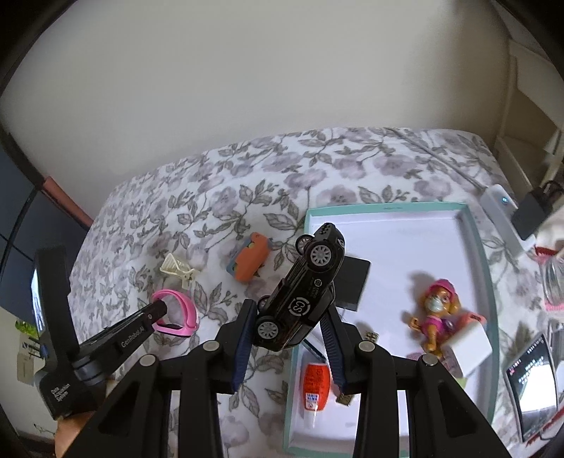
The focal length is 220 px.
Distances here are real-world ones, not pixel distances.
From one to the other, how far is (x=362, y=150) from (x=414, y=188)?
0.126 meters

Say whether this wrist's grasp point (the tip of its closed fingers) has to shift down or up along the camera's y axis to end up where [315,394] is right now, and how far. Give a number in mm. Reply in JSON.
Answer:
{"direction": "down", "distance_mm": 108}

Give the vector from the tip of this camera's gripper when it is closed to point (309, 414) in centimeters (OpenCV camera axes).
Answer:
(2.3, 13.5, 4.5)

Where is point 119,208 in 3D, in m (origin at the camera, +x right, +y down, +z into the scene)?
(-0.573, -0.139, 0.575)

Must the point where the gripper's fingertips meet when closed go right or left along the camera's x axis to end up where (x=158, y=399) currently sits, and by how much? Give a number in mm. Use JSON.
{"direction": "left", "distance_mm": 43}

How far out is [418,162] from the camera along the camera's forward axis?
1.005ft

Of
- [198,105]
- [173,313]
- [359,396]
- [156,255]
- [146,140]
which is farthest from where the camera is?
[146,140]

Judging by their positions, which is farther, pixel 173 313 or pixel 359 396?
pixel 173 313

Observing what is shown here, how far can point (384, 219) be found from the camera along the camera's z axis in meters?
0.272

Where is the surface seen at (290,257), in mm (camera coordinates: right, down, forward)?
(7, 12, 292)

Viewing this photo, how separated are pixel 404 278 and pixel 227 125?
0.500 m

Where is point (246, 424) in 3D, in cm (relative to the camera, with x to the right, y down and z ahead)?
(-4.7, 21.2, 19.4)

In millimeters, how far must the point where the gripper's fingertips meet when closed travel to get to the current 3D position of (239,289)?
175

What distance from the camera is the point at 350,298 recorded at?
208 millimetres

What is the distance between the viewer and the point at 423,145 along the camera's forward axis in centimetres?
32.1

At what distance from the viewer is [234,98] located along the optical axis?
0.400m

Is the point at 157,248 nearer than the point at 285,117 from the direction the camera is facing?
Yes

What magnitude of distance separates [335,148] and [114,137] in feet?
2.432

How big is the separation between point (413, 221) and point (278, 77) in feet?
1.250

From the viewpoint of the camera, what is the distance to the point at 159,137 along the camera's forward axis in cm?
51.7

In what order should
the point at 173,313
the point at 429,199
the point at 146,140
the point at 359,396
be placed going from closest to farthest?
1. the point at 359,396
2. the point at 429,199
3. the point at 173,313
4. the point at 146,140

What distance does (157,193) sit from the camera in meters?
0.510

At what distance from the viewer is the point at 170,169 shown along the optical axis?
552 mm

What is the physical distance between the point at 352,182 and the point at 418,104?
268mm

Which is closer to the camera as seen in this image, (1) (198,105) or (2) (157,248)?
(2) (157,248)

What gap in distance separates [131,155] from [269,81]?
0.569m

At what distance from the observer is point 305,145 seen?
0.405 meters
